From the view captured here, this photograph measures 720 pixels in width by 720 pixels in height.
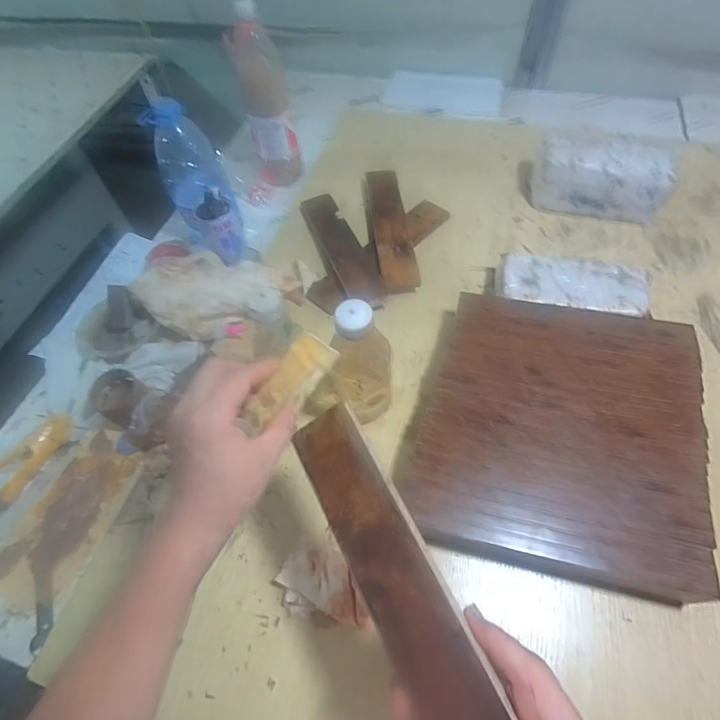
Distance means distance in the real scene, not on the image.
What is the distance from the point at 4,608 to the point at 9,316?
1102mm

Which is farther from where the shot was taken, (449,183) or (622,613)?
(449,183)

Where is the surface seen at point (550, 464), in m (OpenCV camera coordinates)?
(0.218, 0.119, 0.474)

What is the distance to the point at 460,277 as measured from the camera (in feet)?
2.332

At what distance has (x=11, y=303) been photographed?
4.114 ft

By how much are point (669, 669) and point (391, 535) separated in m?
0.347

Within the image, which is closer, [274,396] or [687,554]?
[274,396]

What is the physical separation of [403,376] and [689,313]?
46.8cm

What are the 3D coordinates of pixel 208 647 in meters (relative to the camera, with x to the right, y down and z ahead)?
(-0.162, 0.307, 0.442)

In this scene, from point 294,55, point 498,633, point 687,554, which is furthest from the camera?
point 294,55

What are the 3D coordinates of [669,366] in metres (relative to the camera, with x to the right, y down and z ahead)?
(0.389, 0.008, 0.520)

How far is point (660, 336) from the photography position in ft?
1.778

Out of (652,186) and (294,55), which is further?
(294,55)

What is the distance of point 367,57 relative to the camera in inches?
44.83

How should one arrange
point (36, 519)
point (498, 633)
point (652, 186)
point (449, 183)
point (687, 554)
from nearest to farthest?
point (498, 633) < point (687, 554) < point (36, 519) < point (652, 186) < point (449, 183)

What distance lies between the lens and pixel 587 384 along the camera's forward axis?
523mm

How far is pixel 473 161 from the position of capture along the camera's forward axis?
2.889 ft

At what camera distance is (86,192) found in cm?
150.0

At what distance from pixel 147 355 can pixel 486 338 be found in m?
0.506

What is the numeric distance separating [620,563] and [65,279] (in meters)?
1.731

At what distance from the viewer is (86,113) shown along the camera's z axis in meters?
1.099

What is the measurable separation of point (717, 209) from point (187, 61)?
1405 mm

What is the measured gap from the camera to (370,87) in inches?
43.51
